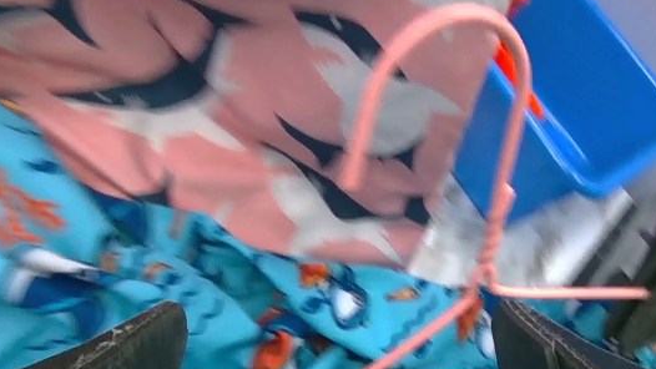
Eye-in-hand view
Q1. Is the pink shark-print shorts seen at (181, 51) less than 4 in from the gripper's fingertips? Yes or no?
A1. No.

